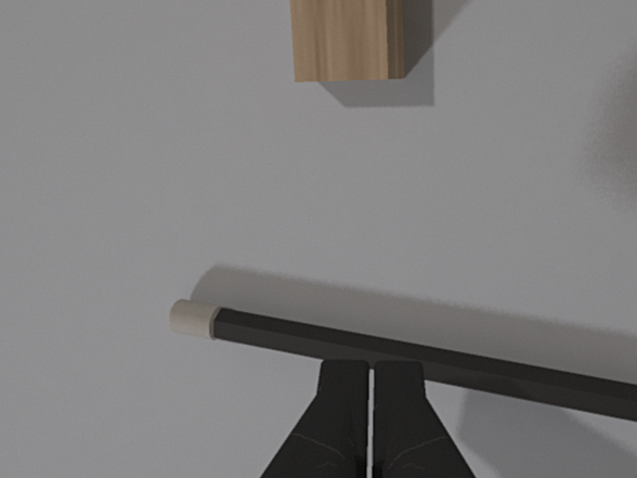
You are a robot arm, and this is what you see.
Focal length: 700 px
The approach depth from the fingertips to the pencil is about 24 millimeters.
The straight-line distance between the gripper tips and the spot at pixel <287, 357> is 53 millimeters.
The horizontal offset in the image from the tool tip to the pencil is 16 millimeters to the right.
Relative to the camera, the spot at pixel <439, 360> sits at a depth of 170 millimeters.
